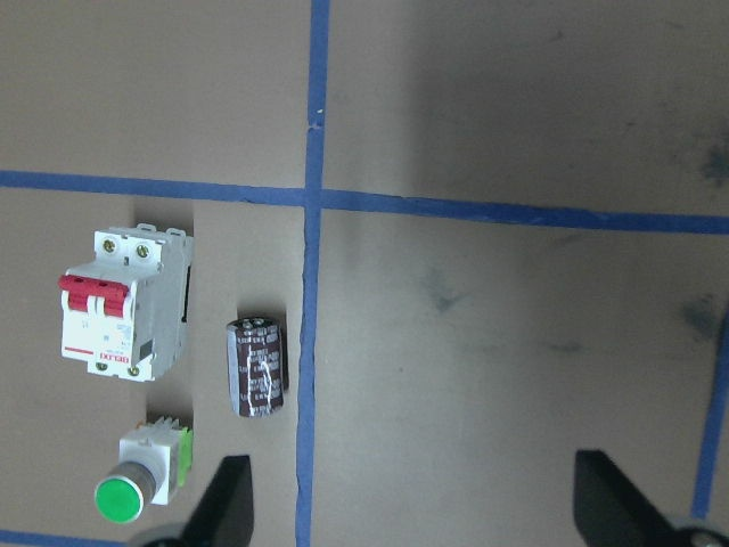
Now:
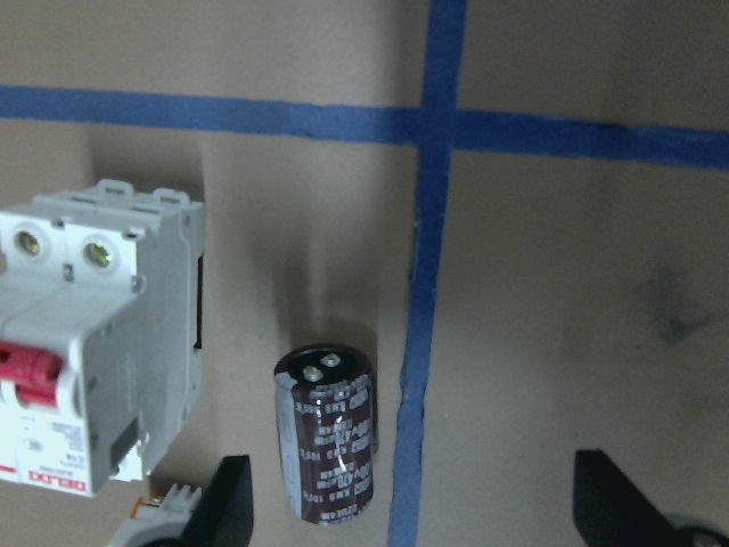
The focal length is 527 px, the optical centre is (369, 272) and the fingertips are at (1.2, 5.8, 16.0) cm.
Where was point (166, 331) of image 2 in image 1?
[169, 301]
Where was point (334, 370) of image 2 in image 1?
[259, 325]
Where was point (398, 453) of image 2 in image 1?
[300, 387]
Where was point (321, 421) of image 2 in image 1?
[251, 347]
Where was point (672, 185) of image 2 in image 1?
[429, 226]
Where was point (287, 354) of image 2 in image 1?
[234, 321]
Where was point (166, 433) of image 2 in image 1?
[164, 362]
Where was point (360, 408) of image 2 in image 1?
[273, 343]
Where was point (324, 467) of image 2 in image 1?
[252, 377]
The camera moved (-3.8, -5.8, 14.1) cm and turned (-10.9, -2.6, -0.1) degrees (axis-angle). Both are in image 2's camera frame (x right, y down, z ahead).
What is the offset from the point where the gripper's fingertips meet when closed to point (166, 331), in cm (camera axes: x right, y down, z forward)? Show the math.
Same point in image 1: (169, 301)
Lens distortion: small
Without the rotation = (169, 301) rotated by (10.9, 2.6, 0.1) degrees = (195, 200)
Parallax in y = 200 - 331 = -131 px
Pixels from centre = 200 - 272 = -72 px
Depth = (focal length · move down - pixels from centre · move ahead) / parallax = (527 · (-5.8) - (-72) · 14.1) / (-131) = (-3056.6 - (-1015.2)) / (-131) = -2041.4 / (-131) = 15.6 cm
Right of the camera = (x - centre x) · depth / focal length = (166 - 369) · 15.6 / 527 = -6.0 cm
Down from the camera = (y - centre y) · depth / focal length = (331 - 272) · 15.6 / 527 = 1.7 cm
From the fingertips = (right, down, depth) - fingertips = (-6.0, 1.7, 15.6) - (1.2, 5.8, 16.0) = (-7.2, -4.1, -0.4) cm
Is that point where the fingertips would close? no
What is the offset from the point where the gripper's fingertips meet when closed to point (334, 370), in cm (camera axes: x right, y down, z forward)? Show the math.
Same point in image 1: (259, 325)
Lens distortion: small
Without the rotation = (259, 325) rotated by (10.9, 2.6, 0.1) degrees = (284, 224)
Parallax in y = 224 - 370 = -146 px
Pixels from centre = 224 - 272 = -48 px
Depth = (focal length · move down - pixels from centre · move ahead) / parallax = (527 · (-5.8) - (-48) · 14.1) / (-146) = (-3056.6 - (-676.8)) / (-146) = -2379.8 / (-146) = 16.3 cm
Right of the camera = (x - centre x) · depth / focal length = (334 - 369) · 16.3 / 527 = -1.1 cm
Down from the camera = (y - centre y) · depth / focal length = (370 - 272) · 16.3 / 527 = 3.0 cm
From the fingertips = (right, down, depth) - fingertips = (-1.1, 3.0, 16.3) - (1.2, 5.8, 16.0) = (-2.3, -2.8, 0.3) cm
Is that point where the fingertips would close? no
